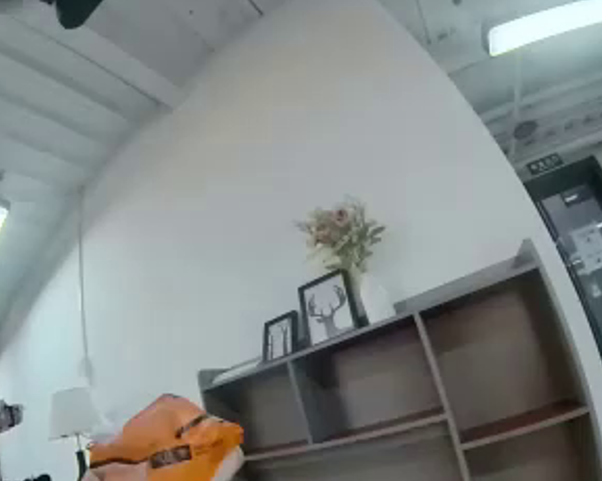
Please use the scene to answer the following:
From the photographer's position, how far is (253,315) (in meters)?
0.959

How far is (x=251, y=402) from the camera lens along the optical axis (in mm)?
846

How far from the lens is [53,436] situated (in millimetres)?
789

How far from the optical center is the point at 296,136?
1124 millimetres

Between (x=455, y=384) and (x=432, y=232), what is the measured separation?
0.378 m

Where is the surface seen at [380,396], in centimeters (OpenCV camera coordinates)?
(19.7, 37.2, 68.5)

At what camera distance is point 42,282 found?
2.068m

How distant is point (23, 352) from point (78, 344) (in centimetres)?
120.1

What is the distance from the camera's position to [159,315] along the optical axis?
1.189 m

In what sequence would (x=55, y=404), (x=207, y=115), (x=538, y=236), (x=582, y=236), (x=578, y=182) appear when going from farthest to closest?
(x=578, y=182)
(x=582, y=236)
(x=207, y=115)
(x=55, y=404)
(x=538, y=236)

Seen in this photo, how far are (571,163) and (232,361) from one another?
13.063 feet

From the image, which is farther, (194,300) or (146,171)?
(146,171)

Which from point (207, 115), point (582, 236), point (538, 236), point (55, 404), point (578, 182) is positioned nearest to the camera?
point (538, 236)

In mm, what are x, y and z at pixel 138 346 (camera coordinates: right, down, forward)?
(-703, 419, 1206)

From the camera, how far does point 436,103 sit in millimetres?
911

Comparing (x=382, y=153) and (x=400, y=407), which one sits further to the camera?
(x=382, y=153)

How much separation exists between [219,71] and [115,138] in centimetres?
86.2

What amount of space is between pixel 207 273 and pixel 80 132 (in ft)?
4.829

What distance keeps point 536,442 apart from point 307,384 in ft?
1.811

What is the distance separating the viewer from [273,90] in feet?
4.209

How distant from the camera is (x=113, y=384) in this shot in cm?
123.1

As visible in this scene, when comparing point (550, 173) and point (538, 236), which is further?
point (550, 173)

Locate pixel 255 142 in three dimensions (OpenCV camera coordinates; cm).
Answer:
(-17.0, -37.3, 122.4)
